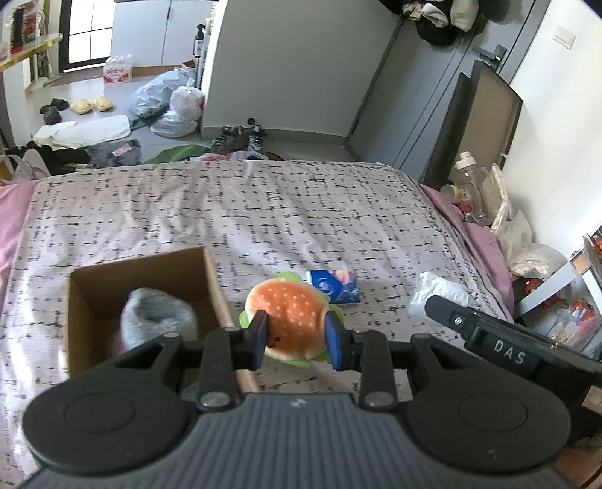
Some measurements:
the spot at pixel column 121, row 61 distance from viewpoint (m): 1.539
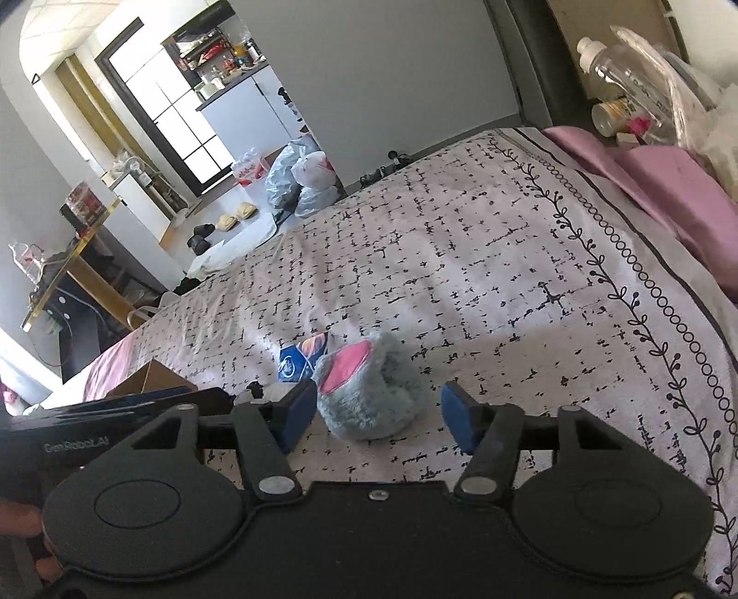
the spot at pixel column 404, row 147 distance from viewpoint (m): 1.448
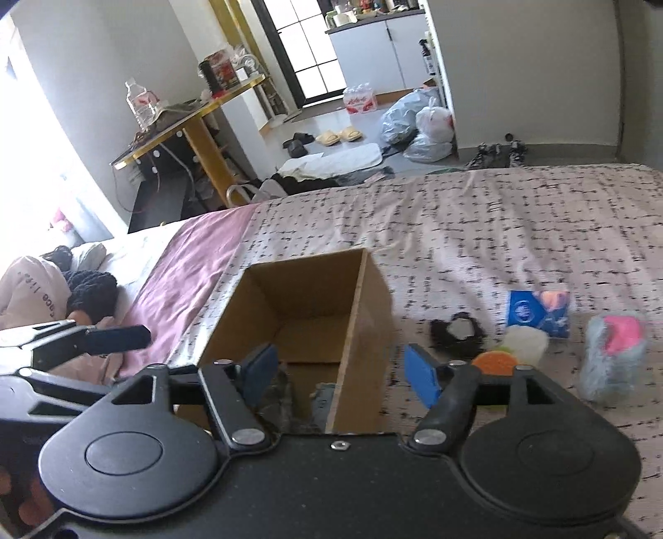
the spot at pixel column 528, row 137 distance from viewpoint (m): 1.203
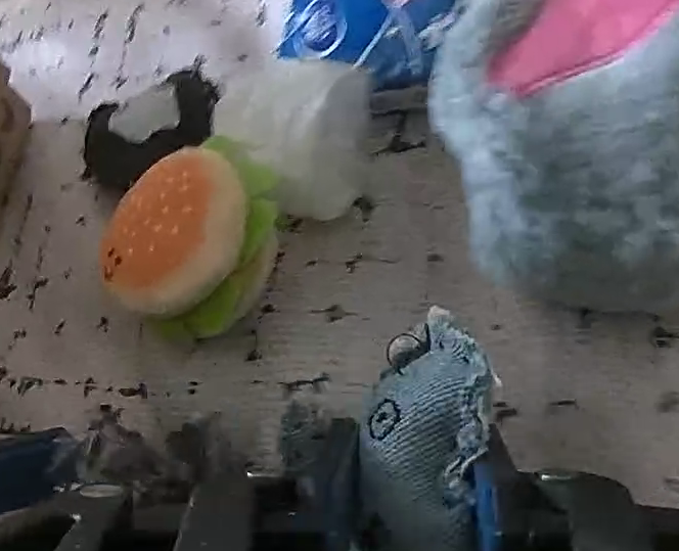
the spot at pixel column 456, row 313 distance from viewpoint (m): 0.191
